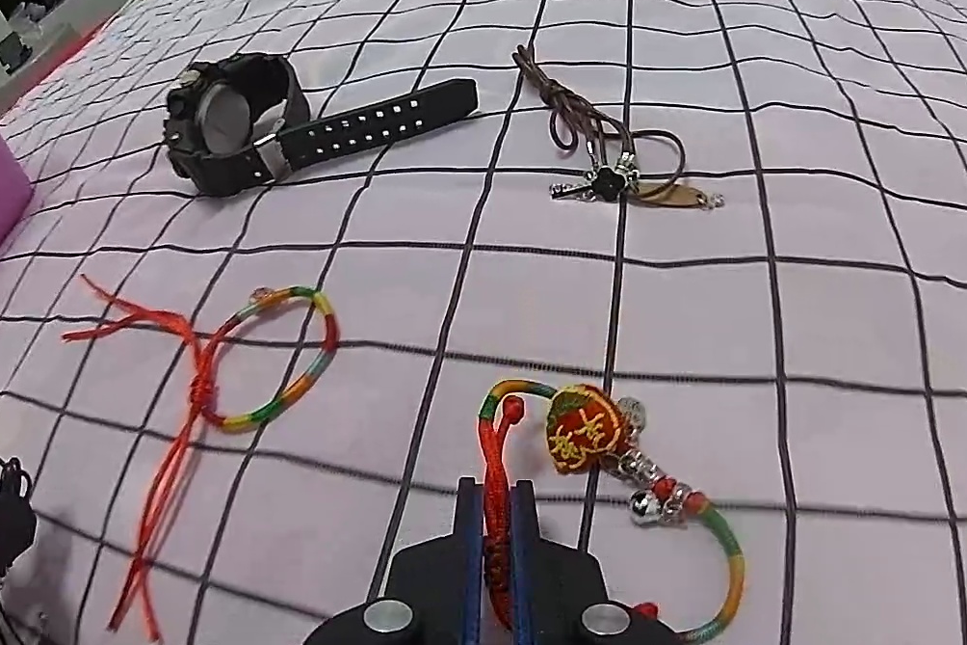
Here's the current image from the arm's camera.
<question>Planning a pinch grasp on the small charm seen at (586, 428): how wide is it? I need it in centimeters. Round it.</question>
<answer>Approximately 2 cm.</answer>
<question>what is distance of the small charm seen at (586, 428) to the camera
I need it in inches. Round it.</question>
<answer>5 in.</answer>
